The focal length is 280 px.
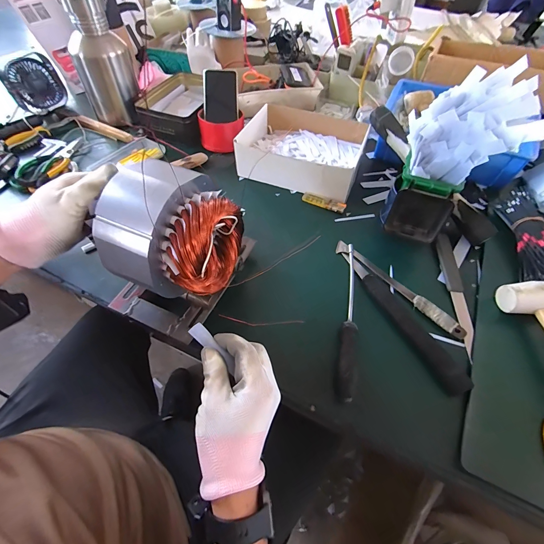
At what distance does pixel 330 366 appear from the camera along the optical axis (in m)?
0.39

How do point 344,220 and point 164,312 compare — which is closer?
point 164,312

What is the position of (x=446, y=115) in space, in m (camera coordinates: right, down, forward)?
(0.230, -0.206, 0.373)

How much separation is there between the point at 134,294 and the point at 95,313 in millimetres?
313

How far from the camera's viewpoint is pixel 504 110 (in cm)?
36.0

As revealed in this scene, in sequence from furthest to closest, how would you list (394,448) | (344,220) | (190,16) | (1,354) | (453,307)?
(1,354) → (190,16) → (344,220) → (453,307) → (394,448)

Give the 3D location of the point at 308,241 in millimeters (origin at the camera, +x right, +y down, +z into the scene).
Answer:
(52, -43, 405)

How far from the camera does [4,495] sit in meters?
0.23

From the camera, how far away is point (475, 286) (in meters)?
0.46

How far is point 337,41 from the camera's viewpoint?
71.7 cm

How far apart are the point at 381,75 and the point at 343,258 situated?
55.5 cm

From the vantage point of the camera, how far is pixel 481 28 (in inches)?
44.20

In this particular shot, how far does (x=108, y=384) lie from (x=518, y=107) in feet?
2.50

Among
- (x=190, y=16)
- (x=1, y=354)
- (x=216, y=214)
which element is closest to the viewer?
(x=216, y=214)

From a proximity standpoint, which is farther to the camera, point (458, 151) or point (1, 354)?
point (1, 354)

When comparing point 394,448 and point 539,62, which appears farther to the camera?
point 539,62

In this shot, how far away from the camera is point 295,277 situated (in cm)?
48.4

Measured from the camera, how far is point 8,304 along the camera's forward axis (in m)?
0.30

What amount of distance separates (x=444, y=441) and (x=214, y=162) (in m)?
0.65

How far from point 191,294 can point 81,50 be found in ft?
2.01

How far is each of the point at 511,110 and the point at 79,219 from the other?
53.0 cm

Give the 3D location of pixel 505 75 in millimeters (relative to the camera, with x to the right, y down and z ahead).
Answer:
(309, -260, 375)

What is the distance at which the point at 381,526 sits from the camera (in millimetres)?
611
